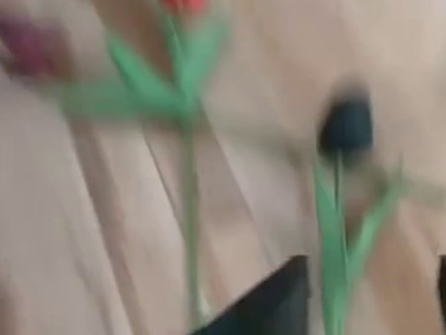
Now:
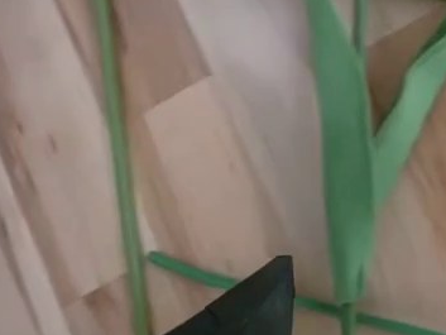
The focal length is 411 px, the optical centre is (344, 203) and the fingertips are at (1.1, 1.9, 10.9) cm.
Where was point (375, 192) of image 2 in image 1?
[347, 276]
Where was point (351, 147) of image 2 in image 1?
[335, 248]
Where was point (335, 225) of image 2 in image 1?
[325, 294]
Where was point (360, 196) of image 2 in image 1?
[339, 274]
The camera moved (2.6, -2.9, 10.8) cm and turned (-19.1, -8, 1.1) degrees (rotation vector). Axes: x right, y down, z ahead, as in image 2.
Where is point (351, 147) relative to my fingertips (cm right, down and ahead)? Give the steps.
In image 1: (335, 248)
Lens distortion: small
Corrected for the turn = (335, 248) rotated by (19.1, 8, -1.1) degrees = (393, 108)
Shift in x = 393 − 351 = 42 px
Pixels from centre = 393 − 344 = 49 px
Depth = (focal length × move right − pixels from centre × move ahead) / shift = (411 × 2.6 − 49 × 10.8) / 42 = (1068.6 − 529.2) / 42 = 539.4 / 42 = 12.8 cm
Right of the camera = (x − centre x) × depth / focal length = (351 − 344) × 12.8 / 411 = 0.2 cm
Down from the camera = (y − centre y) × depth / focal length = (147 − 203) × 12.8 / 411 = -1.7 cm
Offset = (right, down, depth) − fingertips = (0.2, -1.7, 12.8) − (1.1, 1.9, 10.9) = (-0.9, -3.6, 1.9) cm
Between the fingers? no
